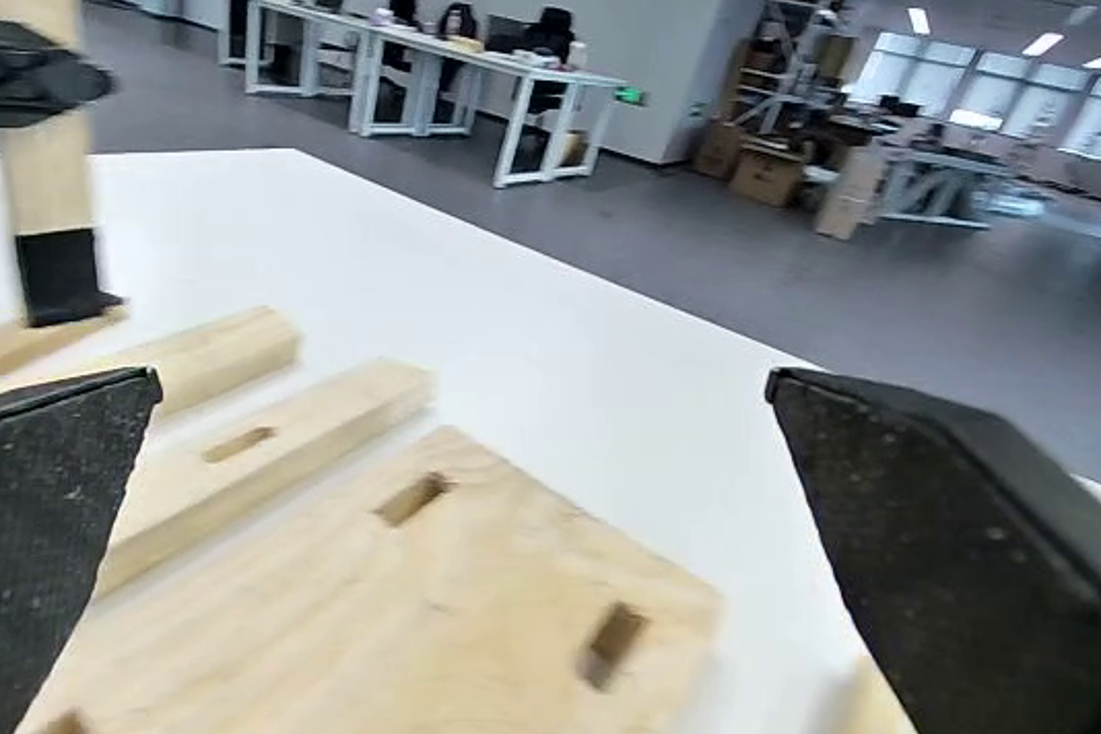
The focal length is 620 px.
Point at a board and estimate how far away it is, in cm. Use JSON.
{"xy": [442, 634], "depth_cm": 18.8}
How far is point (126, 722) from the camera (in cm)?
15.1
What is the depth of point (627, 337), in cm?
47.2
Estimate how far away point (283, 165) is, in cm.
69.9
